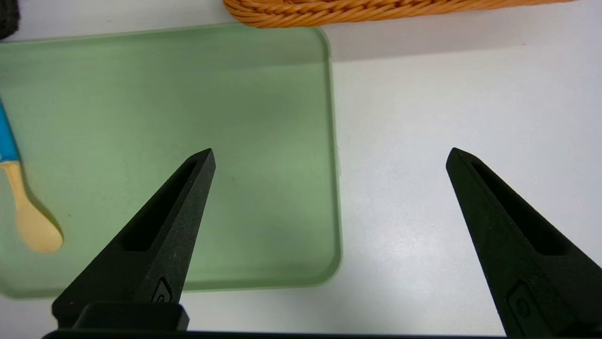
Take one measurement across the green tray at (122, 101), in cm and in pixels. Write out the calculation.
Real size ~ 33.4 cm
Edge pixels: (23, 165), (335, 152)
Size in the image = sqrt((335 - 23)**2 + (165 - 152)**2) = 312 px
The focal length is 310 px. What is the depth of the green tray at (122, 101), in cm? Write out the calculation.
Distance from the camera = focal length * real size / size in the image = 310 * 33.4 / 312 = 33.2 cm
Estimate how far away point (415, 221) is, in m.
0.318
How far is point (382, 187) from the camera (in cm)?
31.7
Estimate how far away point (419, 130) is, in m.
0.312
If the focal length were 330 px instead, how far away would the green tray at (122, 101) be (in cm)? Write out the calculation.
Distance from the camera = focal length * real size / size in the image = 330 * 33.4 / 312 = 35.3 cm
